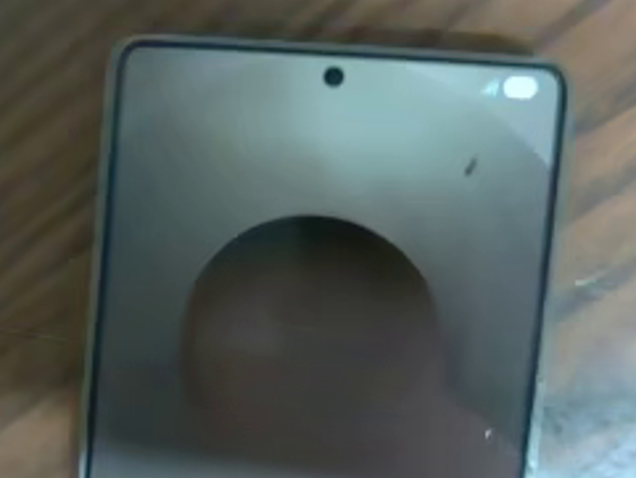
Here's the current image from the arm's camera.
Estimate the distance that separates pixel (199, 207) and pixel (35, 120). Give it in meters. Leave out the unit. 0.037
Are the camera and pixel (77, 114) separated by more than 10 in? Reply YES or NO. NO
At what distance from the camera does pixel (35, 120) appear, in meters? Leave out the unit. 0.158
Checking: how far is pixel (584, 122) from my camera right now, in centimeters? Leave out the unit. 15.4
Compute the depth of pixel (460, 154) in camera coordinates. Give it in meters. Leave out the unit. 0.146
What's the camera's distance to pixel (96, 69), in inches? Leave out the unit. 6.2
